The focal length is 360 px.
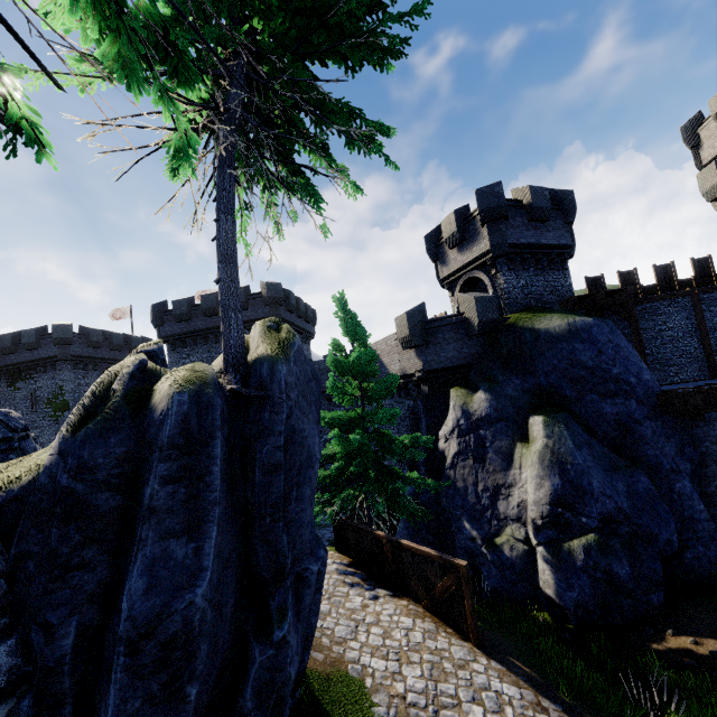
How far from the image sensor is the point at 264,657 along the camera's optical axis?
352 cm

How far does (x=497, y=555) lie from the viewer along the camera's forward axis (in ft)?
41.6

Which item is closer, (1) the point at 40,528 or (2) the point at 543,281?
(1) the point at 40,528

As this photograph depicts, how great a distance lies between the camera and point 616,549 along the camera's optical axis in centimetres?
1103

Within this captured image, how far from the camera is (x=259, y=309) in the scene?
28.9 meters

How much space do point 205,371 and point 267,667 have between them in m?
3.03

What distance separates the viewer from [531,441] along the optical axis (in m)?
13.8

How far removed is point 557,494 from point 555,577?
8.24 feet

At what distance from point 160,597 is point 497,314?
1727 cm

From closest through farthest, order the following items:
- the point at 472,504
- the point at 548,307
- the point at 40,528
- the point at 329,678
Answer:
the point at 40,528
the point at 329,678
the point at 472,504
the point at 548,307

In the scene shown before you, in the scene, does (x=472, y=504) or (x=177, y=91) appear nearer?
(x=177, y=91)

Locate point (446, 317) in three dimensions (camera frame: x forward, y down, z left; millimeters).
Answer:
(18109, -2066, -4442)

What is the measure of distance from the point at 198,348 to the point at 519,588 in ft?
89.7

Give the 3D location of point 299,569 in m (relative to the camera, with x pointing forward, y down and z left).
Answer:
(4.12, 2.43, 0.68)

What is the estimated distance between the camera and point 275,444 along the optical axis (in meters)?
3.75

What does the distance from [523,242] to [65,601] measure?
2114cm

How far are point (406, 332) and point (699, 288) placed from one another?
17.5 m

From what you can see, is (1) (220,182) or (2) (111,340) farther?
(2) (111,340)

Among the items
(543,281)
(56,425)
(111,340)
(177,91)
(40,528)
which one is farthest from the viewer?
(111,340)

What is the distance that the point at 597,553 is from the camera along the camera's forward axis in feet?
36.1

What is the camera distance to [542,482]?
12594 mm

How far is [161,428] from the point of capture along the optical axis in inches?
125

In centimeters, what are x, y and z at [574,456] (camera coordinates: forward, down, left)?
(1249, 342, -751)
